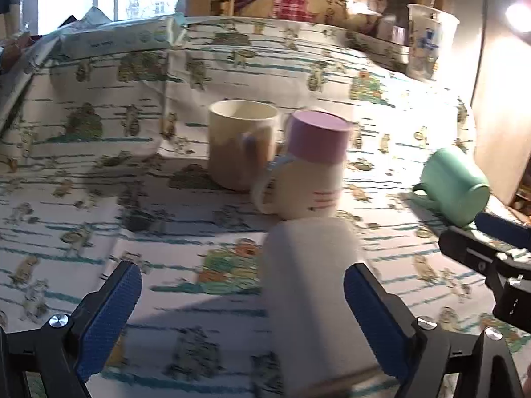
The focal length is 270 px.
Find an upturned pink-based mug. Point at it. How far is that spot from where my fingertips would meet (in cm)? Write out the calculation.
Where the fingertips would meet: pixel (239, 260), depth ~ 13.1 cm
Upturned pink-based mug: pixel (308, 168), depth ~ 25.3 cm
Ahead = object depth - fingertip depth = 25.3 - 13.1 = 12.2 cm
Right of the fingertips ~ 6.5 cm
Down from the fingertips ~ -5.5 cm
Straight-line distance = sqrt(ahead**2 + right**2 + down**2) = sqrt(12.2**2 + 6.5**2 + (-5.5)**2) = 14.9 cm
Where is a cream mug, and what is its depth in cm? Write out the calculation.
Position in the image: (241, 146)
Edges: (208, 144), (275, 146)
Apparent span = sqrt((275 - 208)**2 + (146 - 144)**2) = 67 px
True span ~ 7.5 cm
Depth = focal length * true span / apparent span = 270 * 7.5 / 67 = 30.2 cm
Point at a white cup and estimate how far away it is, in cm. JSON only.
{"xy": [313, 292], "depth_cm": 13.2}
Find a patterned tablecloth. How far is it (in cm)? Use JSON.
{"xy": [72, 177], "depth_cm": 33.6}
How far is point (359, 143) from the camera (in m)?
0.466
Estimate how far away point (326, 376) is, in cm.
9.9
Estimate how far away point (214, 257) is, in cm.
23.5
